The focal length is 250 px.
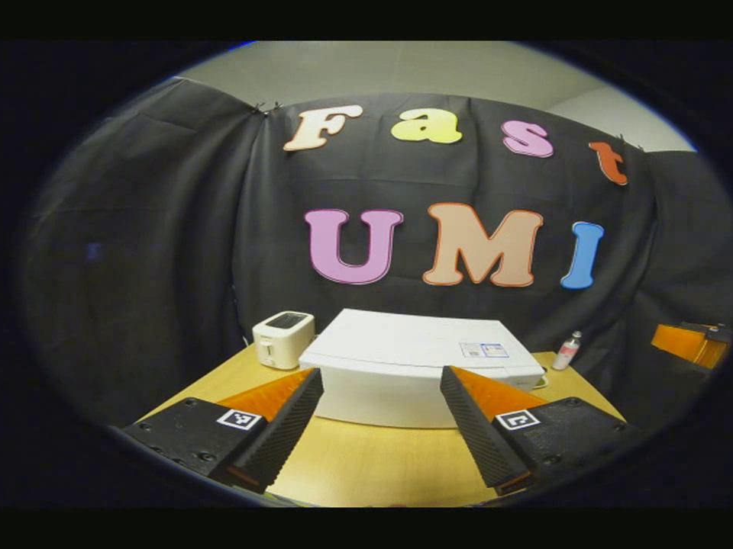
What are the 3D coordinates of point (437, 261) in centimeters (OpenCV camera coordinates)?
(20.6, -4.4, 68.3)

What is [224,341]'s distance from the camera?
2.590 ft

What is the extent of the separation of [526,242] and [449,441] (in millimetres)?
654

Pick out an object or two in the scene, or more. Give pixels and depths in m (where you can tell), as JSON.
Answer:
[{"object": "shut microwave", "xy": [419, 366], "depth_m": 0.354}, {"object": "table", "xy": [351, 465]}]

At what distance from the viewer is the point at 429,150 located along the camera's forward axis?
2.160 ft

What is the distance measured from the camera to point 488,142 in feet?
2.033

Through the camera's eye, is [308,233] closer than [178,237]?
No

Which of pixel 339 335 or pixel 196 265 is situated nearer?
pixel 339 335

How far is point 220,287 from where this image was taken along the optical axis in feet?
2.501

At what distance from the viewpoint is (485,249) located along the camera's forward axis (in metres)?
0.663

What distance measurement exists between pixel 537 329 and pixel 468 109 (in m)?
0.906

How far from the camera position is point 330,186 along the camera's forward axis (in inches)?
28.62

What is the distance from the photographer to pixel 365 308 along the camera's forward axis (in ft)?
2.504

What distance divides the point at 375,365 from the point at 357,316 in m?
0.239

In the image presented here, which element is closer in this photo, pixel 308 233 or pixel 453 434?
pixel 453 434

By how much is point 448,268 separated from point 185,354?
890 mm

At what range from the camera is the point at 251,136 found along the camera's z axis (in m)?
0.735

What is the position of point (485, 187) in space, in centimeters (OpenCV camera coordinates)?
(36.8, -31.2, 65.6)
